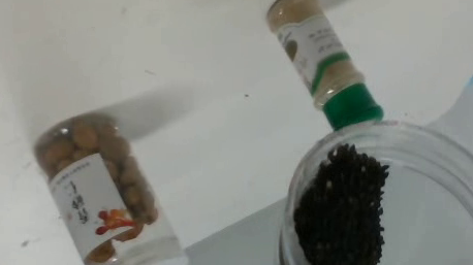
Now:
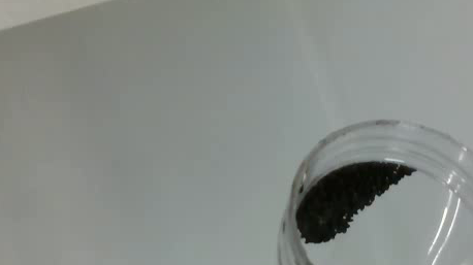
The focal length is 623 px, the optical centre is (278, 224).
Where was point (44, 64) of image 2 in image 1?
[243, 250]
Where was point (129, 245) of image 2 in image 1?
out of view
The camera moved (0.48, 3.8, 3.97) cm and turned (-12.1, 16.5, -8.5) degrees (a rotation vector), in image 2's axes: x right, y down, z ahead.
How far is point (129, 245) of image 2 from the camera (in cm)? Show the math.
In image 1: out of view, so can't triangulate
Estimated depth: about 108.2 cm
